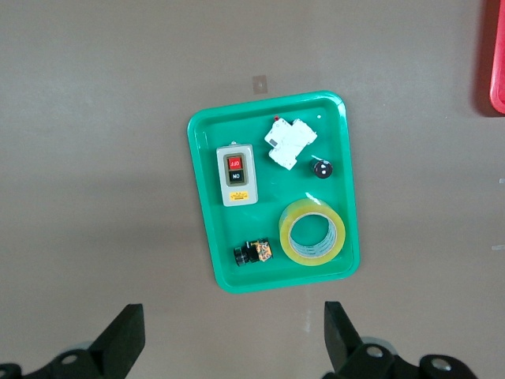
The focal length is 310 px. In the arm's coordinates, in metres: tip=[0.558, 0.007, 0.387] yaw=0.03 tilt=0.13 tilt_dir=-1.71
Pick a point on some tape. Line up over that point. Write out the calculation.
Tape: at (318, 254)
Where the gripper would land: (252, 187)
Gap right in the picture ~ 0.110 m
Gap up in the picture ~ -0.121 m
Picture right, in the arm's axes = (cos(yaw), sin(yaw)) = (cos(0.03), sin(0.03)) = (1.000, 0.030)
Picture up, in the arm's axes = (-sin(yaw), cos(yaw)) = (-0.030, 1.000)
Move = gap right * picture right + gap up * picture up = 0.110 * (1.000, 0.030) + (-0.121) * (-0.030, 1.000) = (0.114, -0.118) m
Goal = tip + move = (0.558, 0.007) + (0.114, -0.118) = (0.672, -0.111) m
Distance to move = sqrt(0.114**2 + (-0.118)**2) = 0.164 m
Lined up before moving (within 0.02 m)? 0.164 >= 0.02, so no
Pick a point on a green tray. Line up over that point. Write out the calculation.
Green tray: at (245, 122)
Where the gripper would land: (252, 187)
Gap right in the picture ~ -0.012 m
Gap up in the picture ~ 0.103 m
Picture right, in the arm's axes = (cos(yaw), sin(yaw)) = (cos(0.03), sin(0.03)) = (1.000, 0.030)
Picture up, in the arm's axes = (-sin(yaw), cos(yaw)) = (-0.030, 1.000)
Move = gap right * picture right + gap up * picture up = -0.012 * (1.000, 0.030) + 0.103 * (-0.030, 1.000) = (-0.015, 0.103) m
Goal = tip + move = (0.558, 0.007) + (-0.015, 0.103) = (0.543, 0.110) m
Distance to move = sqrt((-0.015)**2 + 0.103**2) = 0.104 m
Lined up before moving (within 0.02 m)? 0.104 >= 0.02, so no
